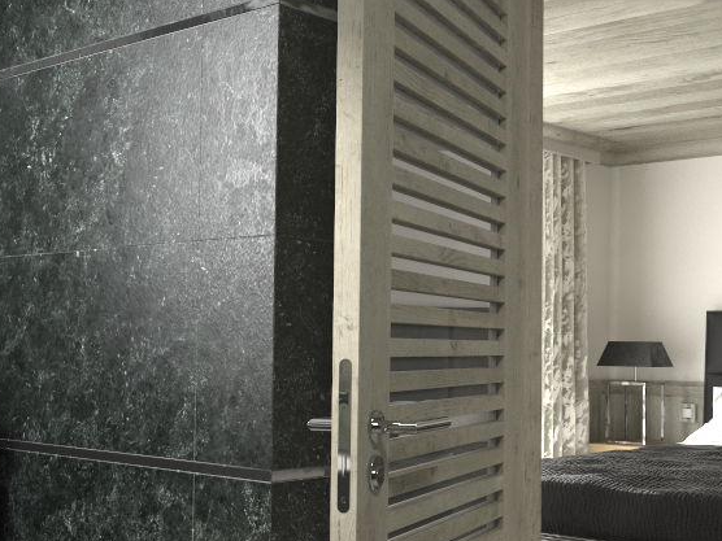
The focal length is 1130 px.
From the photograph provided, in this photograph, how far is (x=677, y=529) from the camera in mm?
4492

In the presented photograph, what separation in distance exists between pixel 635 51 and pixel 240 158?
3124mm

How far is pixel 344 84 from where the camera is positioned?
2043 mm

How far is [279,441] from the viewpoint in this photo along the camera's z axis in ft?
8.76

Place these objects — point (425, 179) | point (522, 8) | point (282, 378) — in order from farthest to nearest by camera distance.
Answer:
point (522, 8) → point (282, 378) → point (425, 179)

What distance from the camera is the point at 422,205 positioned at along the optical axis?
2.34m

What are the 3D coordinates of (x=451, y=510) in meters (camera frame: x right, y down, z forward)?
(0.20, 0.53, 2.48)

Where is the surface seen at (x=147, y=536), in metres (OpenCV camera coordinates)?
(-0.55, 0.69, 2.97)

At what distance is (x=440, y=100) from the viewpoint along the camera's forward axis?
2391 millimetres

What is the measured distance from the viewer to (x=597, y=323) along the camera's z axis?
26.3ft

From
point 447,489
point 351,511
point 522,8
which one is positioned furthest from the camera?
point 522,8

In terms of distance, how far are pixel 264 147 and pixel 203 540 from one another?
3.18 ft

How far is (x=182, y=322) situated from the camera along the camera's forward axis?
9.56 ft

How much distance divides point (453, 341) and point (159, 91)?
1.12m

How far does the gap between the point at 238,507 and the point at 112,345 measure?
2.15ft

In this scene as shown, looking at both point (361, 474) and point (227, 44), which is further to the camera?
point (227, 44)

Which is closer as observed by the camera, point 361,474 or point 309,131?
point 361,474

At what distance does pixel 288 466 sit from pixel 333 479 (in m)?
0.70

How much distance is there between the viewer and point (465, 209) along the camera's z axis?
2.54 m

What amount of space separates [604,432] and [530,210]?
5322 millimetres

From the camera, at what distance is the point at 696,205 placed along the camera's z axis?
25.2 feet

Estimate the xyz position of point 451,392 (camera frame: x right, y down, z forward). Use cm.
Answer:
(20, 27, 249)

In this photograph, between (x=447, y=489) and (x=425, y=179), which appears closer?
(x=425, y=179)
